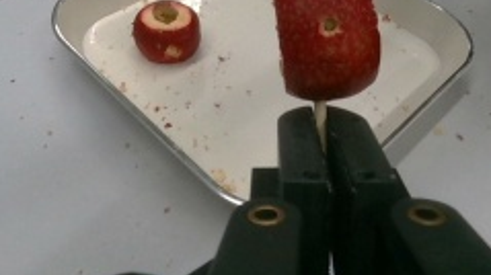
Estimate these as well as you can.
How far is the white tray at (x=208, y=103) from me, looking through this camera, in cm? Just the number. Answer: 18.7
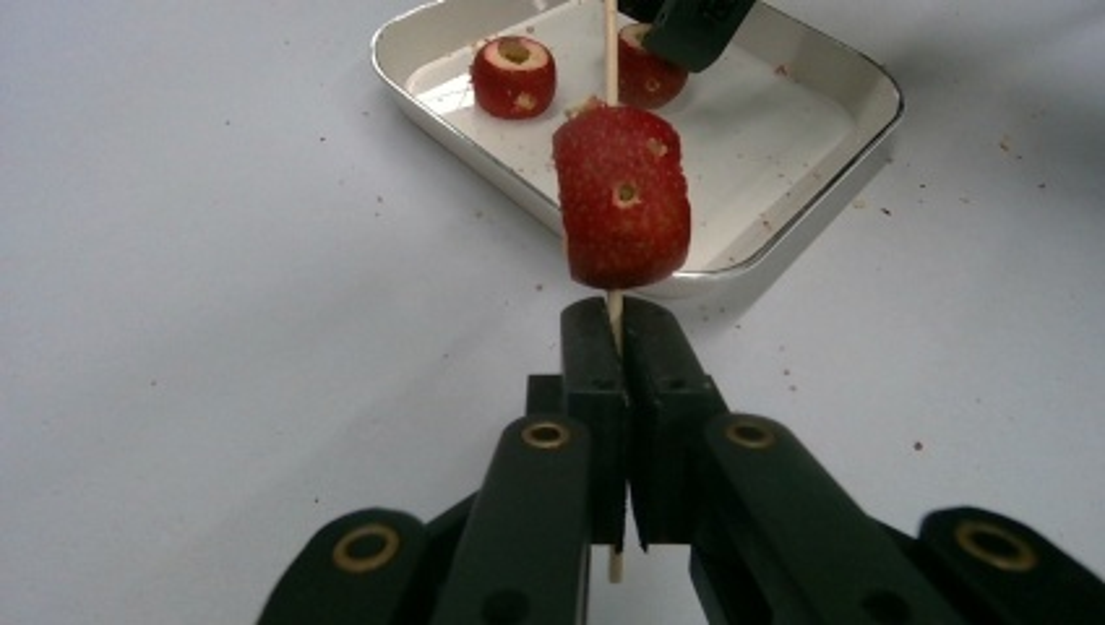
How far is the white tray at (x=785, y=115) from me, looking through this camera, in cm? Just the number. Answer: 21.5
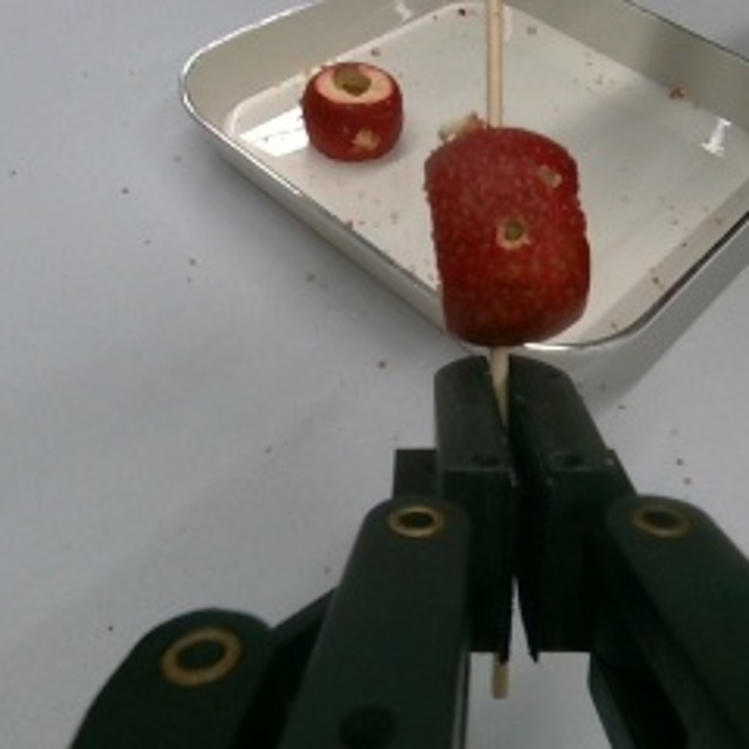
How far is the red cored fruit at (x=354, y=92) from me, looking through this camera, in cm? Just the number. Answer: 19.6
